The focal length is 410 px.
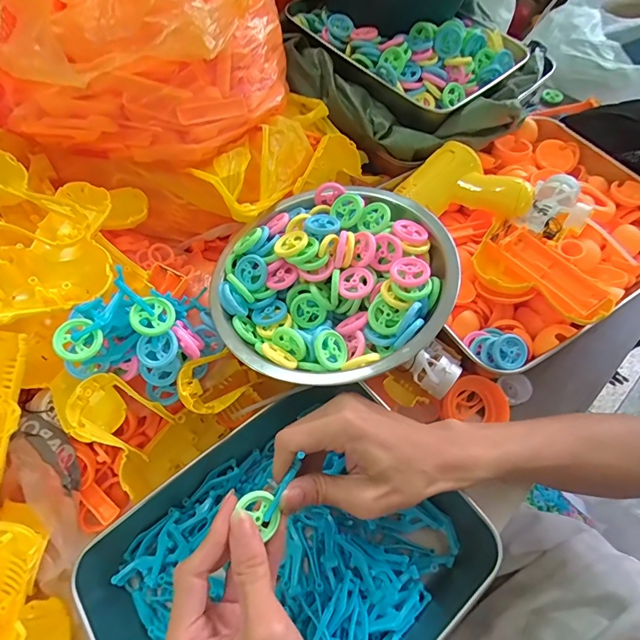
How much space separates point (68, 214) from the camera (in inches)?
12.94

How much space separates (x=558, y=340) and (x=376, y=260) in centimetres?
17.7

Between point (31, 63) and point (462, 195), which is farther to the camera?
point (462, 195)

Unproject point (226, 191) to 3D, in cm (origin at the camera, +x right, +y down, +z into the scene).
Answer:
(-7.7, -10.6, 33.9)

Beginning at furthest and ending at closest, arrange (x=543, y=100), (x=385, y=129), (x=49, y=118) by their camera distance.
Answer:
(x=543, y=100) > (x=385, y=129) > (x=49, y=118)

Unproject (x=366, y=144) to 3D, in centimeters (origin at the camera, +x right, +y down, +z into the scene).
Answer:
(5.3, -20.0, 46.9)

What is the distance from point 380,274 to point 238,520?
20.9cm

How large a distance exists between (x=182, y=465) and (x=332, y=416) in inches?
6.56

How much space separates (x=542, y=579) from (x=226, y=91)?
532mm

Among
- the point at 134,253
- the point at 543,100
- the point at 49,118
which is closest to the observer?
the point at 49,118

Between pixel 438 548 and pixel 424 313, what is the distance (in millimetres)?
195

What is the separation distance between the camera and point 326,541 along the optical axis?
317 mm

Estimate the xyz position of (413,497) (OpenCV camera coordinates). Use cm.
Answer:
(5.9, 11.3, 26.3)

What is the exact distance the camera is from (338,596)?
11.67 inches

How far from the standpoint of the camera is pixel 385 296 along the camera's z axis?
31.6 centimetres

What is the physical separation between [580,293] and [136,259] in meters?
0.41

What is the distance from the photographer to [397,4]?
44.1 cm

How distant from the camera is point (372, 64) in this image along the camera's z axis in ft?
1.46

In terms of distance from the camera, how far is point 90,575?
0.30 m

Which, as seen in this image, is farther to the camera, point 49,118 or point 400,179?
point 400,179

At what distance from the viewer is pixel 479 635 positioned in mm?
369

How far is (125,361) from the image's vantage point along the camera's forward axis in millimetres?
308

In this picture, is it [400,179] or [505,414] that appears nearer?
[505,414]
